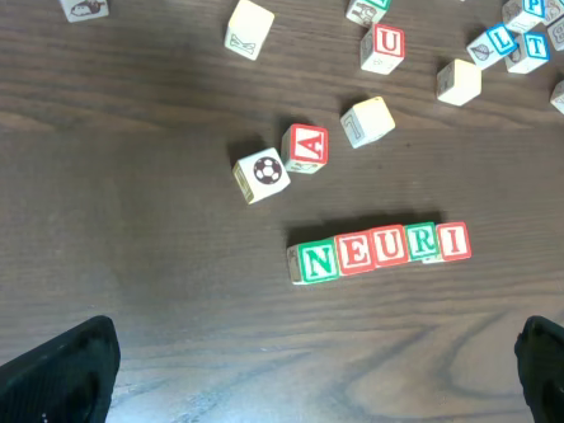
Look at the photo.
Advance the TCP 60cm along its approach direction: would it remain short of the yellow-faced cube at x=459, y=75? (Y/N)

N.

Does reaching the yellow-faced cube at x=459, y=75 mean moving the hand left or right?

right

